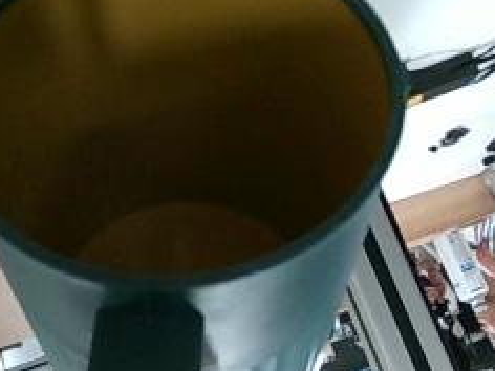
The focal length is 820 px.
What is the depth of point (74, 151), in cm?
20.0
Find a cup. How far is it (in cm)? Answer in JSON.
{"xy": [173, 124], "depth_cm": 20.8}
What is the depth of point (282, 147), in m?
0.202
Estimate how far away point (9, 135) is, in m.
0.176
